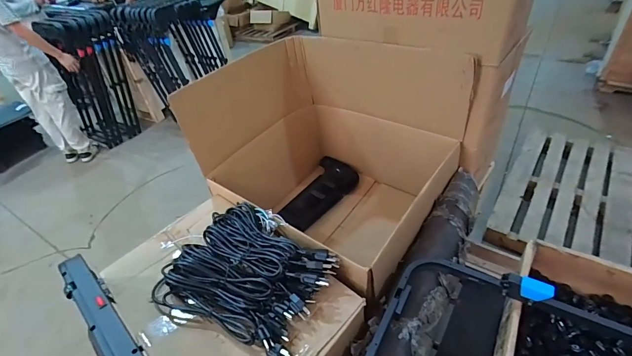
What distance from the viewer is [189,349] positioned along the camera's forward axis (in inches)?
25.06

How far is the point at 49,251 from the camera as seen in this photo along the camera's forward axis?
210.4 centimetres

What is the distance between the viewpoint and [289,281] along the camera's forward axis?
26.73 inches

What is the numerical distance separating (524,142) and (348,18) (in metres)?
2.121

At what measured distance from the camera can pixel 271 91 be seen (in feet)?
3.679

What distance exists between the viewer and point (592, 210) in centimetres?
187.3

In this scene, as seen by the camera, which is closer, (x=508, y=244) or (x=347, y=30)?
(x=347, y=30)

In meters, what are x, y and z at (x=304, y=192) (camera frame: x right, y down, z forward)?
(-0.043, 0.052, 1.222)

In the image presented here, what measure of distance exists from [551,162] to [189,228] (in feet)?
7.835

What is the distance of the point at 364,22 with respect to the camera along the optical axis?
3.132 ft

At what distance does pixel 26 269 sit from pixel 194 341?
2021 mm

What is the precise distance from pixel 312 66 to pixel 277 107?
18.7cm

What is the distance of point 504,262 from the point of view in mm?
962

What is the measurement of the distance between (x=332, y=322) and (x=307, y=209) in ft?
1.896

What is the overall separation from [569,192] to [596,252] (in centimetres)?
47.5

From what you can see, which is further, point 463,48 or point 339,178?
point 339,178

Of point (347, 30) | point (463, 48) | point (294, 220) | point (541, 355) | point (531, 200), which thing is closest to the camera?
point (541, 355)

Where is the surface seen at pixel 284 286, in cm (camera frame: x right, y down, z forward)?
(-6.5, 22.3, 67.9)

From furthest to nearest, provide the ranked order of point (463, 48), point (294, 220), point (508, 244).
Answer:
1. point (508, 244)
2. point (294, 220)
3. point (463, 48)

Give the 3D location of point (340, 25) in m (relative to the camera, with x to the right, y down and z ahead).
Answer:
(0.075, -0.463, 1.003)

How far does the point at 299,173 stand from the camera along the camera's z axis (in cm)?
128.1

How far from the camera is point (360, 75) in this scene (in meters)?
1.081
